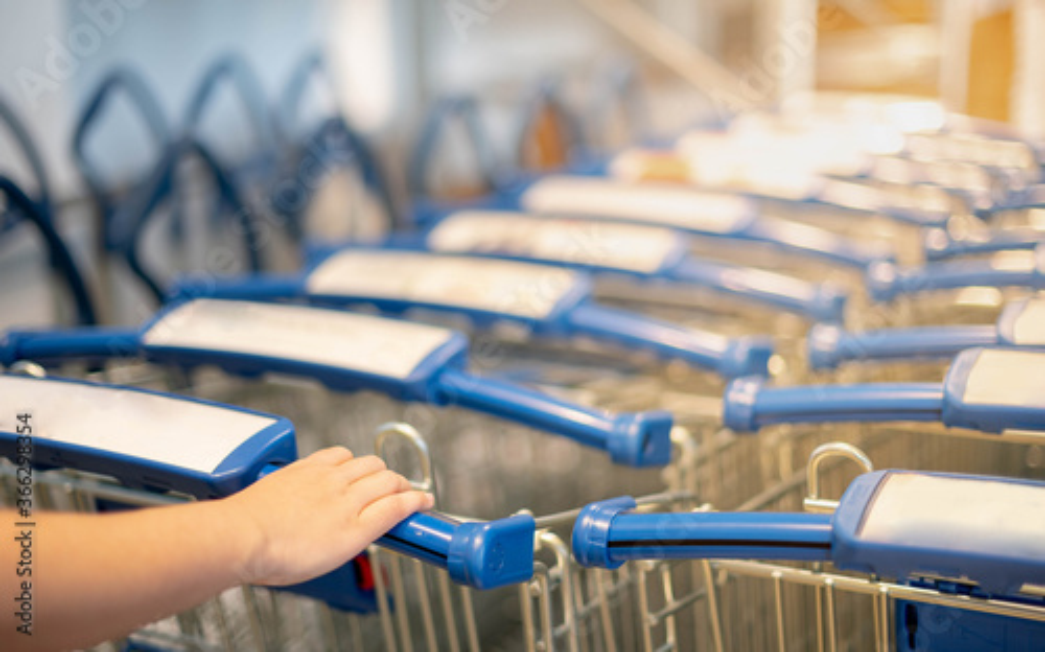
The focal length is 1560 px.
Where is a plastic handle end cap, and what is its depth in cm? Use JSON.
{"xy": [492, 552], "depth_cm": 87.5}
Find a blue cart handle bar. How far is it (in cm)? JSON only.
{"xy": [565, 324], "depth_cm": 127.3}
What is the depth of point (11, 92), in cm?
150.6
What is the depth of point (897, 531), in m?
0.822
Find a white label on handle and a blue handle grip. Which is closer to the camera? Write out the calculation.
White label on handle: at (299, 335), depth ≈ 116.4 cm
Blue handle grip: at (694, 536), depth ≈ 87.4 cm
Compare the depths: 87.4 < 116.4
Closer to the camera: blue handle grip
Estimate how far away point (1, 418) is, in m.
1.030
